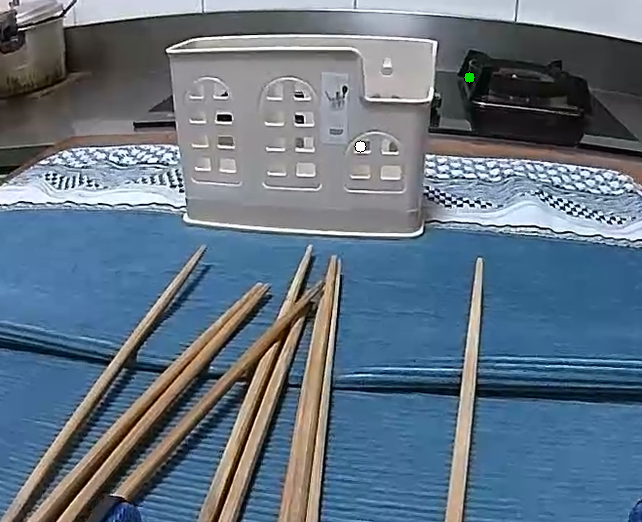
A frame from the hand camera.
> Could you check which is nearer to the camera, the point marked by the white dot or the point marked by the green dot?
the point marked by the white dot
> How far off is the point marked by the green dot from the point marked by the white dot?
roughly 631 millimeters
